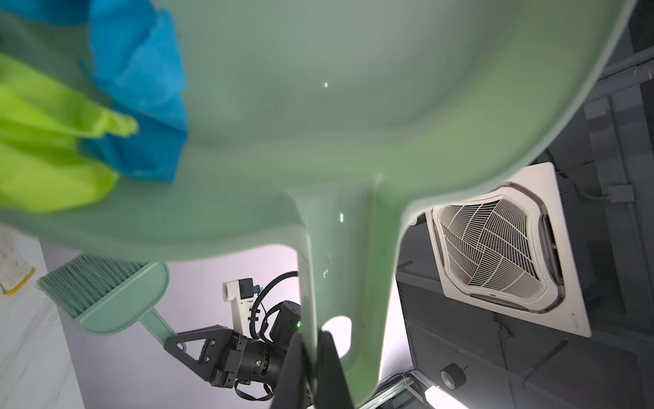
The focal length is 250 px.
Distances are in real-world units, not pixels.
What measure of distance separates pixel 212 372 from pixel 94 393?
51.6 cm

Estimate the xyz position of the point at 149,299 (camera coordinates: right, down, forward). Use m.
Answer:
(-0.262, 0.130, 0.348)

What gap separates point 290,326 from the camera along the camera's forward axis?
1.391ft

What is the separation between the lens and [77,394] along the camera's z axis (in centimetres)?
50.3

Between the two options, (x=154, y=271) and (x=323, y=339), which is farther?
(x=154, y=271)

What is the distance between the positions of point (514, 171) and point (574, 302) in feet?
6.73

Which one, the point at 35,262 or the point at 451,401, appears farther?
the point at 451,401

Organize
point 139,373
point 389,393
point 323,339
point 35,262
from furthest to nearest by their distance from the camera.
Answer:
point 389,393
point 139,373
point 35,262
point 323,339

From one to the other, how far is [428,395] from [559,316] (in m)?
1.30

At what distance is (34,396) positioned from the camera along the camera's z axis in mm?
402

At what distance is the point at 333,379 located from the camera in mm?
70

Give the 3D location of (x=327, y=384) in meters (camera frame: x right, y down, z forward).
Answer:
(0.000, 0.047, 0.069)

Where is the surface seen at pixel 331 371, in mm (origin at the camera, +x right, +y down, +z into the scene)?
(1, 46, 73)

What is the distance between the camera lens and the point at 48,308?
0.48 m

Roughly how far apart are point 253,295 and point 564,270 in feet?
6.00

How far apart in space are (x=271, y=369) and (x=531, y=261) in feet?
5.97

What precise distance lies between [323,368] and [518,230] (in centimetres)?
196.0

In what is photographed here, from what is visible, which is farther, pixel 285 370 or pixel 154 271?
pixel 154 271

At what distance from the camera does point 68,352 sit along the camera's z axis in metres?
0.51

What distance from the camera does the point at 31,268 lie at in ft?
1.46

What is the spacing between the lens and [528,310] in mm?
1735

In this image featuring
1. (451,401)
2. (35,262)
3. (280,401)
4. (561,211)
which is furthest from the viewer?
(561,211)

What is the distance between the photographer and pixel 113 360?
1.974ft
